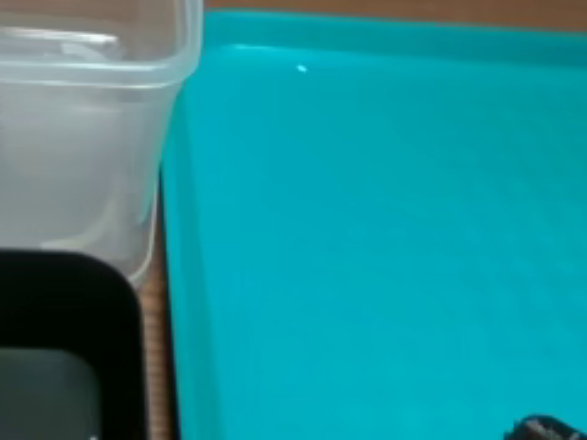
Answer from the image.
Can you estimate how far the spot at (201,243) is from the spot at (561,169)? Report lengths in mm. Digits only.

190

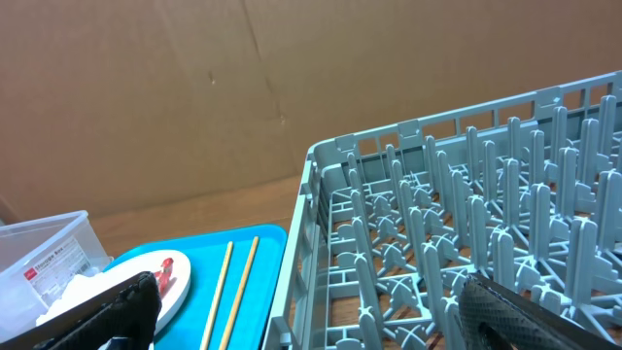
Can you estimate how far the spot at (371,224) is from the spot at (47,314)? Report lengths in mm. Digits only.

430

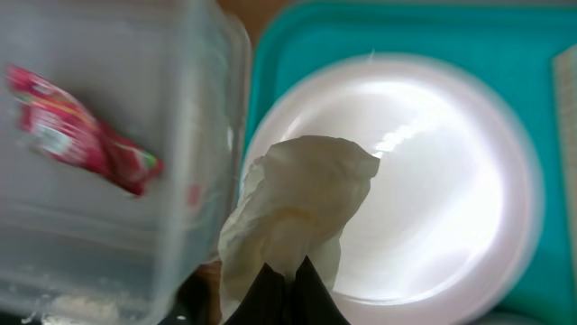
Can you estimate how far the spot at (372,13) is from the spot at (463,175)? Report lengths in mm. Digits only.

125

